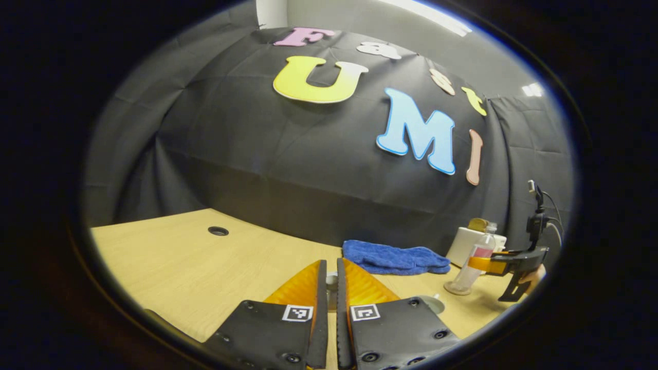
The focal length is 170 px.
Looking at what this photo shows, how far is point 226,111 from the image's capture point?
0.455 metres

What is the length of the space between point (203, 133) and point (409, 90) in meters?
0.875

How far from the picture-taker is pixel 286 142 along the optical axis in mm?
490

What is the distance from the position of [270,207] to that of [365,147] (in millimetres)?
382

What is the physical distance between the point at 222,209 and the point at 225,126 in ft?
1.105

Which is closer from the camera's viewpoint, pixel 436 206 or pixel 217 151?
pixel 217 151

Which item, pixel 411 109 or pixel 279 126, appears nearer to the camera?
pixel 279 126

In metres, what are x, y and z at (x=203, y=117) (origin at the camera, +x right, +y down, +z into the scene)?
(-0.495, -0.322, 0.448)

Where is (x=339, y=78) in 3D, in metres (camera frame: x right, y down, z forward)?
(0.041, -0.499, 0.509)

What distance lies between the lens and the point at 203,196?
1.552ft

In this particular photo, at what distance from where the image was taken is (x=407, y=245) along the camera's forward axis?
542mm

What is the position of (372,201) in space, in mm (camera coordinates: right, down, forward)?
(142, 43, 523)

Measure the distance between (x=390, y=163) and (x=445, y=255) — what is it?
1.805 ft

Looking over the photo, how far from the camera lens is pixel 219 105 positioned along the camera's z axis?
0.451 meters

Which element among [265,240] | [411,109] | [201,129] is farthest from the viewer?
[411,109]

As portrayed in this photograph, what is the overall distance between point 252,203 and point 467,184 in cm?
88.2

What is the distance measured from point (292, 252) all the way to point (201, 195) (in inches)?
16.52

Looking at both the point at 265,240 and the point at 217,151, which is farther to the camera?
the point at 217,151

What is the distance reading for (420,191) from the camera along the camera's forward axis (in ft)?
1.756

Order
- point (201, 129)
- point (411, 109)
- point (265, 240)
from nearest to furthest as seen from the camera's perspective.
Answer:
point (265, 240) < point (201, 129) < point (411, 109)

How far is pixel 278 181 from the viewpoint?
49.4 centimetres

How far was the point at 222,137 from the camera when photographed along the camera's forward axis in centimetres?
45.9

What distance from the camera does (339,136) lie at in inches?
20.01
